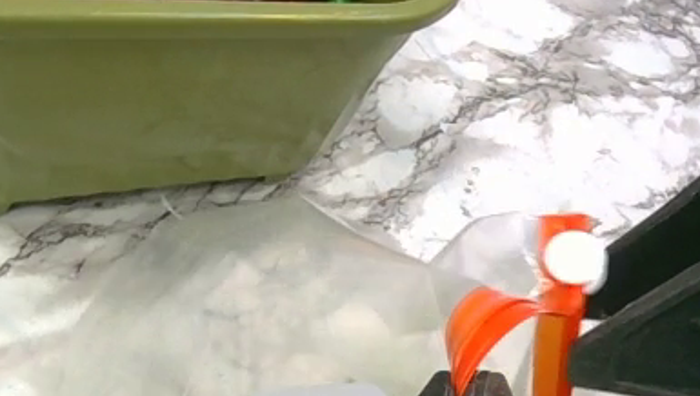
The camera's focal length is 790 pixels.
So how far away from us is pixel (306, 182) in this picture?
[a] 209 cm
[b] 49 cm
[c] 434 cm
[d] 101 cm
[b] 49 cm
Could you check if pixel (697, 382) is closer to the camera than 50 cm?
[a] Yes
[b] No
[a] Yes
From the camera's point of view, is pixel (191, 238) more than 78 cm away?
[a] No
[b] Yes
[a] No
